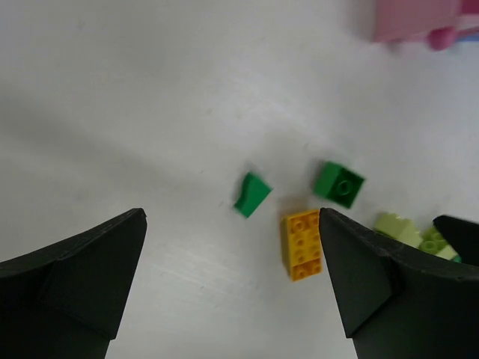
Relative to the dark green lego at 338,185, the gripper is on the left.
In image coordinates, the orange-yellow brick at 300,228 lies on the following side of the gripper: right.
